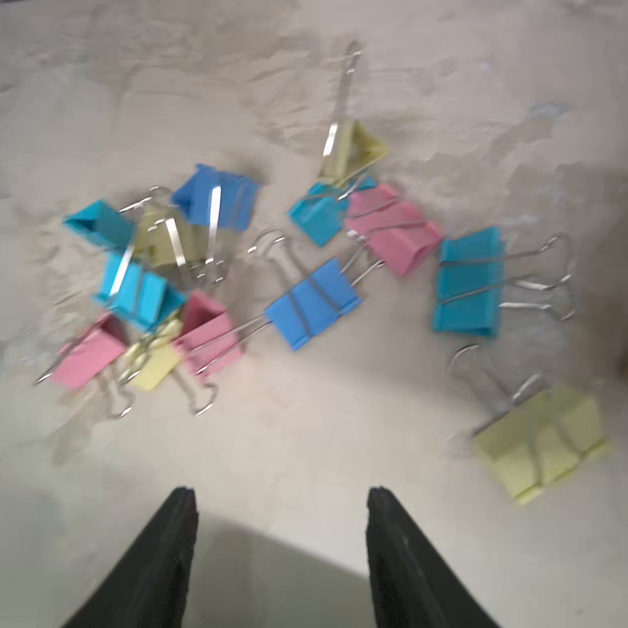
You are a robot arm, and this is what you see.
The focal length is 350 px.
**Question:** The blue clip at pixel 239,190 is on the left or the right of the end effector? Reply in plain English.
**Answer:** Aligning the TCP with the blue clip at pixel 239,190 requires a shift to the left.

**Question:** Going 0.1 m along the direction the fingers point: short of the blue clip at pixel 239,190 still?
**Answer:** yep

